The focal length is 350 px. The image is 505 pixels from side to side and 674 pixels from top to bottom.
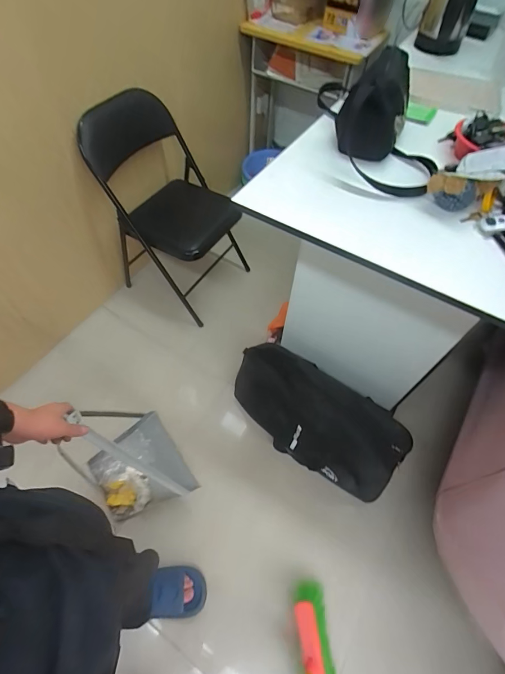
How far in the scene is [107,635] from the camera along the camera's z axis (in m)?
0.38

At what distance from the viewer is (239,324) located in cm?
165.9

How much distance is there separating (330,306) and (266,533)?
81.1cm

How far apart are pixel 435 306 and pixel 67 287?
138.1 centimetres

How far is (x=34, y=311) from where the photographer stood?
4.721ft

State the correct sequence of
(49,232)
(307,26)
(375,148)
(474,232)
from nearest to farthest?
(474,232), (375,148), (49,232), (307,26)

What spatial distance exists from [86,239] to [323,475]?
50.18 inches

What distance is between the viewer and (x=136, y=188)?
1.46 metres

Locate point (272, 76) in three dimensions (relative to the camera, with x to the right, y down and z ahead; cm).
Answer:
(11.0, -142.7, 192.2)

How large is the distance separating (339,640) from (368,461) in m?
0.57

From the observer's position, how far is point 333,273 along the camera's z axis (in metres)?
1.01

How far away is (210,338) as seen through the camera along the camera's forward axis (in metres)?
1.63

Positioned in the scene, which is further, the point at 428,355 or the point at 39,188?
the point at 39,188

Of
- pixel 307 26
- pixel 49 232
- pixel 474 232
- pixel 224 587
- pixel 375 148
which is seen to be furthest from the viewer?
pixel 307 26

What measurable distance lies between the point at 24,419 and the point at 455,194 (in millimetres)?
890

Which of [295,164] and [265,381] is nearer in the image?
[295,164]

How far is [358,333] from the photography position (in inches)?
44.82

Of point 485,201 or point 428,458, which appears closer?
point 485,201

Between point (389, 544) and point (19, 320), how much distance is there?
1560 millimetres

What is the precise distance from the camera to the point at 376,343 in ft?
3.66

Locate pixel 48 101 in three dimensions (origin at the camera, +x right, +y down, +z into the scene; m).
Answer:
(-0.592, -0.683, 1.017)

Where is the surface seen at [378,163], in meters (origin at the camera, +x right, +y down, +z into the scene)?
(0.304, -0.418, 0.846)

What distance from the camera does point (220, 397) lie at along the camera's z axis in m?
1.45
